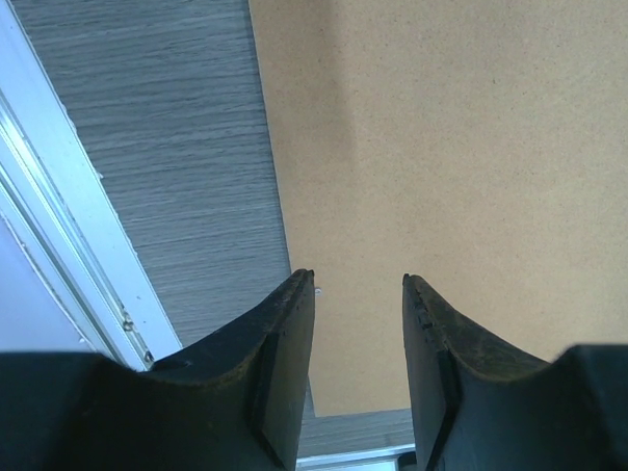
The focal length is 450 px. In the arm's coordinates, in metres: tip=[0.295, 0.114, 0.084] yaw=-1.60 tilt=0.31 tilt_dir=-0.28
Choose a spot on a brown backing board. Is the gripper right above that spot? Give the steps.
Brown backing board: at (537, 125)
Where the gripper would land: (346, 183)
Error right in the picture ≈ 0.084 m
Error up in the picture ≈ 0.025 m
Picture right, in the arm's axes = (cos(yaw), sin(yaw)) = (cos(-1.60), sin(-1.60)) = (-0.029, -1.000)
Picture up, in the arm's axes = (-sin(yaw), cos(yaw)) = (1.000, -0.029)
Move = error right * picture right + error up * picture up = 0.084 * (-0.029, -1.000) + 0.025 * (1.000, -0.029) = (0.023, -0.085) m
New position = tip + move = (0.295, 0.114) + (0.023, -0.085) = (0.318, 0.029) m
Length of the move = sqrt(0.023^2 + (-0.085)^2) = 0.088 m
Lined up (within 0.02 m)? 0.088 >= 0.02, so no
